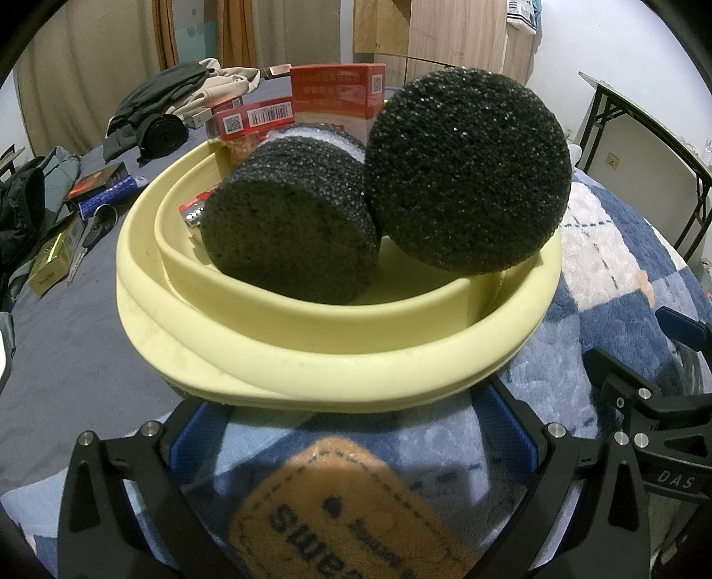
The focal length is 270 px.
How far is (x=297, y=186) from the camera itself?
0.230ft

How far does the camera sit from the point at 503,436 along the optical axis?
0.071 metres

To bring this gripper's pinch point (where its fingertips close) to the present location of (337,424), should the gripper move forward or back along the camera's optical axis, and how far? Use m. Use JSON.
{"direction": "back", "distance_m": 0.041}

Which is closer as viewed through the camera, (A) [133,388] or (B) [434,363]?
(B) [434,363]

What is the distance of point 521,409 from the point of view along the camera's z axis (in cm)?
7.0

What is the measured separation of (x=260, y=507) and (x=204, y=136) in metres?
0.379

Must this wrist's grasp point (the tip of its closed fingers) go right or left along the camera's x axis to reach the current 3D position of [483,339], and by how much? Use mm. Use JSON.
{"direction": "right", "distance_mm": 35}

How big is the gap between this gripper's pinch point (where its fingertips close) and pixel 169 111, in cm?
48.0

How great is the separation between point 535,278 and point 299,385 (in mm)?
79

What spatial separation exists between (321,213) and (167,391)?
10.7 centimetres

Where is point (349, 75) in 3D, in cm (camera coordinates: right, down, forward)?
(-0.1, -11.8, 11.0)

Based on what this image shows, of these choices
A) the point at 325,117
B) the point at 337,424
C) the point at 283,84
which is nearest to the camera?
the point at 337,424

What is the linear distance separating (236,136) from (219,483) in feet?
0.658

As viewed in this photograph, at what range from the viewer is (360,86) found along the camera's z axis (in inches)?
4.44

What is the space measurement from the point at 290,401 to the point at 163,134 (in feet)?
1.169

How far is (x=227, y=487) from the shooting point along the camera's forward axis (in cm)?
7.2

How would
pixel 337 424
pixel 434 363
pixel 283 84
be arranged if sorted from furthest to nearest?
pixel 283 84, pixel 337 424, pixel 434 363

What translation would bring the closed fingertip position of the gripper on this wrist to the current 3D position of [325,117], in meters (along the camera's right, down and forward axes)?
(-0.015, -0.141, 0.005)

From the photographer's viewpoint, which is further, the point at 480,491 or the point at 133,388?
the point at 133,388

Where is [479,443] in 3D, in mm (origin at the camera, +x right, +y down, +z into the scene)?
(47, 54, 81)

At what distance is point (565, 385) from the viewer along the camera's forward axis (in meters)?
0.086

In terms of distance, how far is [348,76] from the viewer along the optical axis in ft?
0.363

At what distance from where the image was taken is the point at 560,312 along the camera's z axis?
0.105 m

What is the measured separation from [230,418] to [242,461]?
1.8cm

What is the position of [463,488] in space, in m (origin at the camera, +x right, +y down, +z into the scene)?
(0.039, 0.067, 0.071)

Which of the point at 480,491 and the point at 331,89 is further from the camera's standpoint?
the point at 331,89

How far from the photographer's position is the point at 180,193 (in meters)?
0.150
